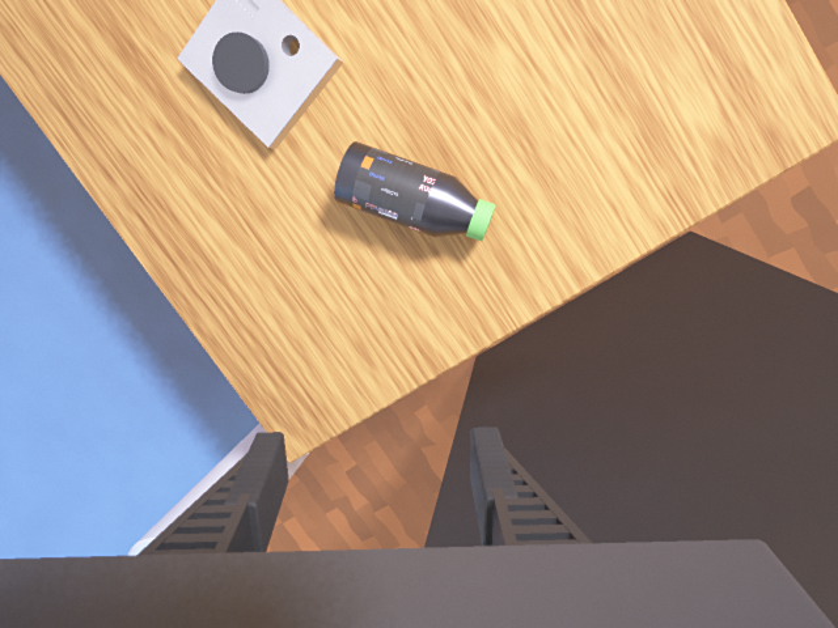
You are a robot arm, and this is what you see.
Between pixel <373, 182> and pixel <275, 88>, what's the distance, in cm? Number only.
11.8
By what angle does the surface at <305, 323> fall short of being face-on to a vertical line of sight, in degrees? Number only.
0
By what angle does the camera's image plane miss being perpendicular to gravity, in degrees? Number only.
18
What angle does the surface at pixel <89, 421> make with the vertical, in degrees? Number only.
0
